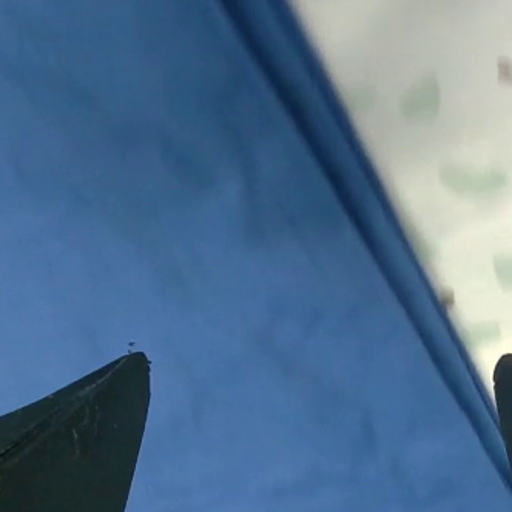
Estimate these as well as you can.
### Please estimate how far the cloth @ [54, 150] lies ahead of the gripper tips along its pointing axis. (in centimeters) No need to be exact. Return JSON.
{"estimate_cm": 5}

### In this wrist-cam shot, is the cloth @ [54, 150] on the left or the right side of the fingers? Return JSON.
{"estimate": "left"}

